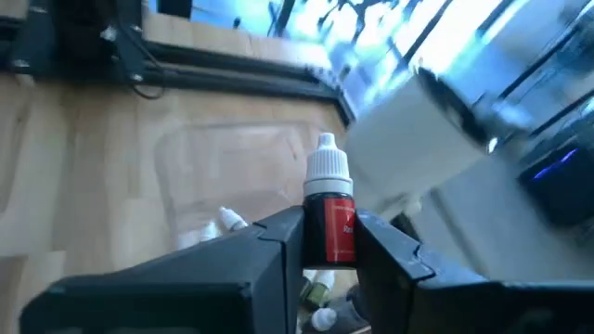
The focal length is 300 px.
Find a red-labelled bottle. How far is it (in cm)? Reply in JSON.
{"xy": [329, 203], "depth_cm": 9.8}
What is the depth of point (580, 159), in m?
2.152
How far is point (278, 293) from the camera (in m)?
0.058
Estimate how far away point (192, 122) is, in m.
0.383
